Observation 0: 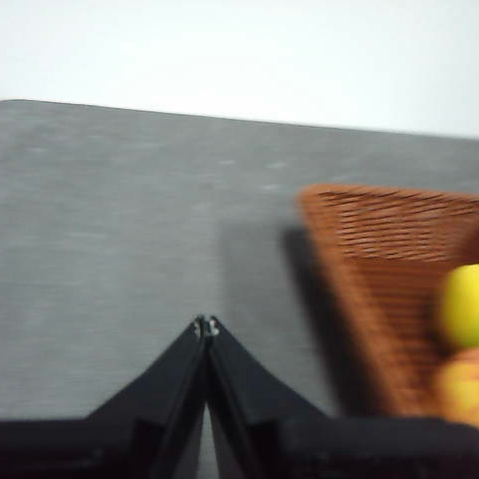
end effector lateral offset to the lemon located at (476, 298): right: 0.164 m
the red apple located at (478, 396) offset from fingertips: right: 0.118 m, down: 0.060 m, forward: 0.046 m
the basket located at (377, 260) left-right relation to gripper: right
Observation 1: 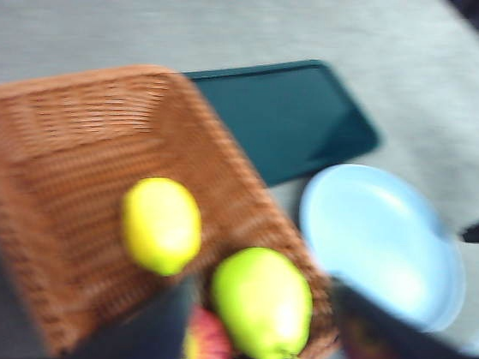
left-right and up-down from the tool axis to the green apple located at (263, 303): right: 0.001 m, down: 0.086 m
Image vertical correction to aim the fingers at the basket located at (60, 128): up
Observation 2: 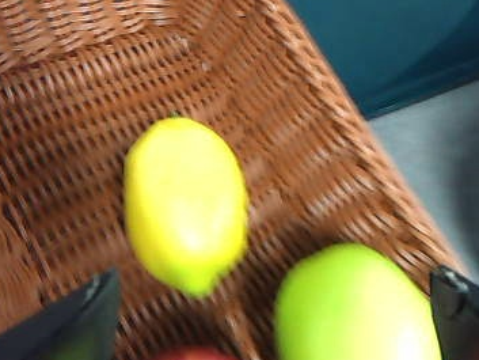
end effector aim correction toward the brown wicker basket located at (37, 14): left: 0.122 m, up: 0.033 m
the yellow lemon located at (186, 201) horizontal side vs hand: left
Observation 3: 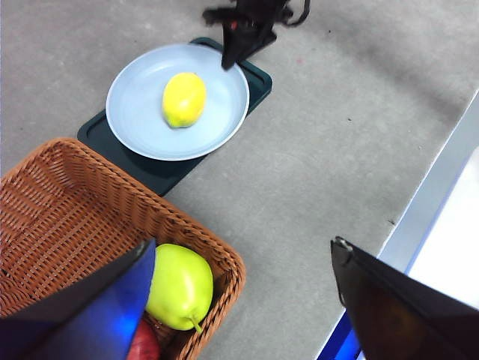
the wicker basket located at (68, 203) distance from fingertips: 0.372 m
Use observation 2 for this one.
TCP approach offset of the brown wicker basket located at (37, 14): 0.205 m
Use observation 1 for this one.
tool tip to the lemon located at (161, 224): 0.174 m
